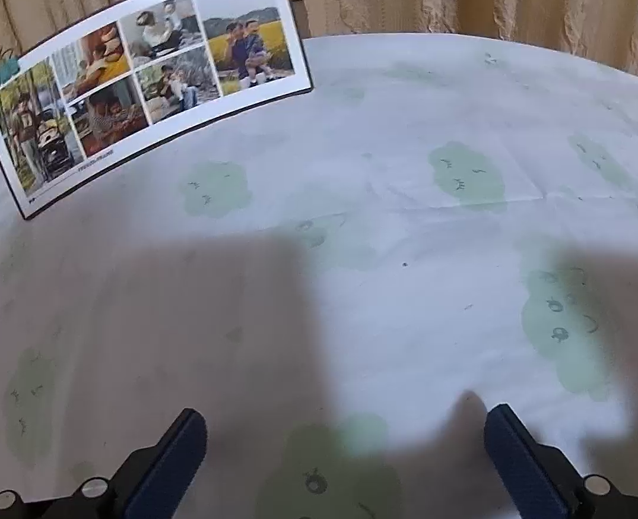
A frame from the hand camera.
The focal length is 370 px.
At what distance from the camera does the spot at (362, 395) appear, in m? It's about 0.118 meters away.
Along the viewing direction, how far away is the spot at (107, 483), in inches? Maybe 2.5 inches.
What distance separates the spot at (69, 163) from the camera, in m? 0.255 meters from the camera.
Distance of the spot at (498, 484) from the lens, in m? 0.089 meters.
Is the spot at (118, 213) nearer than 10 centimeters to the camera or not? Nope
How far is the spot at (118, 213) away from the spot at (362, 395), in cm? ~20.0 centimeters
